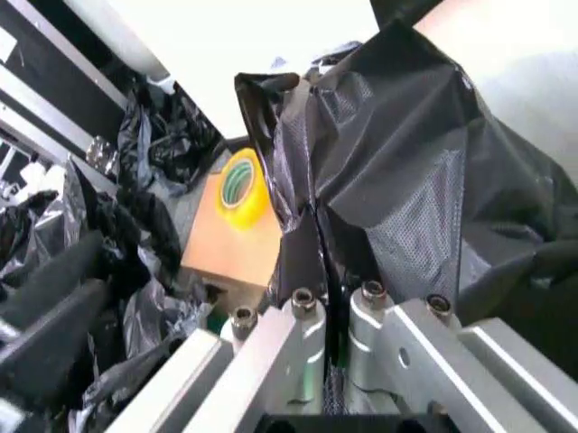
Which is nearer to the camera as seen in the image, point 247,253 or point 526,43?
point 526,43

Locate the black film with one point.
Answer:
(396, 180)

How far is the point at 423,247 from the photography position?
125 millimetres

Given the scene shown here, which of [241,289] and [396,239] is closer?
[396,239]

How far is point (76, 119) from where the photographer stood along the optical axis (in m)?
0.851

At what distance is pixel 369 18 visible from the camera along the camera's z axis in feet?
1.303

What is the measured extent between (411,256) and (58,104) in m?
1.007

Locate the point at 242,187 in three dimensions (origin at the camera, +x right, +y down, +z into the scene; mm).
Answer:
(-87, -47, 594)

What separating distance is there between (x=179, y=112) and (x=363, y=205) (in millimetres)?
859

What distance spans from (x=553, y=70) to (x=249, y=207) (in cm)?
45.5

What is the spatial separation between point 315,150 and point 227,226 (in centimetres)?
47.8

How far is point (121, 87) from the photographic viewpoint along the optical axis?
957 millimetres

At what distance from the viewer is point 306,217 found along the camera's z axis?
0.429 feet

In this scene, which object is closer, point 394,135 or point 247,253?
point 394,135

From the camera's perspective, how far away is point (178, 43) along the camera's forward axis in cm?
53.4

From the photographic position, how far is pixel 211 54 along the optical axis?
0.528m

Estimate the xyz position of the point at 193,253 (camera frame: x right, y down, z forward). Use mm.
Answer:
(-198, 56, 633)

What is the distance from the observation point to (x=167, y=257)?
65.9cm
